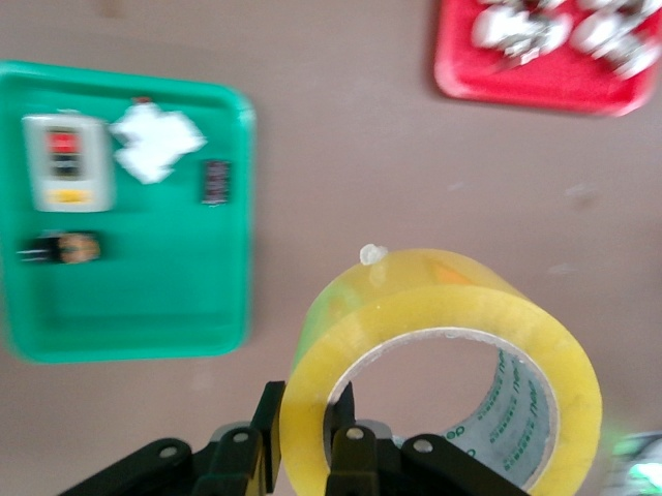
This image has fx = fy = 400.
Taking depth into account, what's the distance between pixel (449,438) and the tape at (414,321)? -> 99mm.
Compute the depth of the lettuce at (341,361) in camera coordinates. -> Can't see any lettuce.
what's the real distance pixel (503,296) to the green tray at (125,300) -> 495mm.
